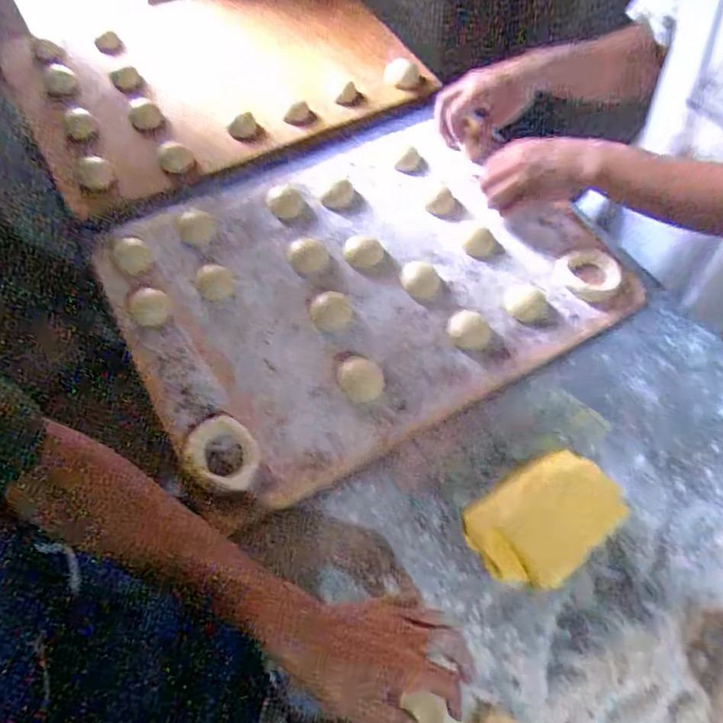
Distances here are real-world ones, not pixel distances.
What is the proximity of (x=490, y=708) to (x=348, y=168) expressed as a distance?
702 mm

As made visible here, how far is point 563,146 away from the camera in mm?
664

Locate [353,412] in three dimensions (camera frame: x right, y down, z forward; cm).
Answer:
(-0.9, 5.7, 59.1)

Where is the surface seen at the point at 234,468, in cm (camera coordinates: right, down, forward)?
(-13.2, 11.1, 54.2)

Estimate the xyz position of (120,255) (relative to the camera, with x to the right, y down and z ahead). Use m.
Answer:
(-0.320, -0.142, 0.694)

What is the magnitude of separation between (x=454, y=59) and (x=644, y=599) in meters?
0.83

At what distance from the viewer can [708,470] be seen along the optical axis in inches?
22.57

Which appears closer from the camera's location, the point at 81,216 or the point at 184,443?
the point at 184,443

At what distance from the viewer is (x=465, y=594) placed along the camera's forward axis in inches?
19.81

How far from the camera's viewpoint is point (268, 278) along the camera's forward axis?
0.69 m

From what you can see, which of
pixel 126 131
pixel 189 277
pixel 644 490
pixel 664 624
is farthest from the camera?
pixel 126 131

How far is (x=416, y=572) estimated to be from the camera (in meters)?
0.51

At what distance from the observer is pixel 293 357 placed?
62.5 cm

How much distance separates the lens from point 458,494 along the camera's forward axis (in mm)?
542

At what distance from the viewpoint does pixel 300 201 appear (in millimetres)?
760

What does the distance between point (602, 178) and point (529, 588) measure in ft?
1.65

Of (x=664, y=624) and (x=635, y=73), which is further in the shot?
(x=635, y=73)

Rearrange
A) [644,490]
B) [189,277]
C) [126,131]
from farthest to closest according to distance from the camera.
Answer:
[126,131] > [189,277] > [644,490]

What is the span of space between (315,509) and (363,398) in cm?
13.5

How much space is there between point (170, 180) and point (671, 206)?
698 mm

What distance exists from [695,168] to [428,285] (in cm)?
34.7

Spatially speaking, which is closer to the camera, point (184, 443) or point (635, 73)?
point (184, 443)

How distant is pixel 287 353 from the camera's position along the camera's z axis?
2.057 ft
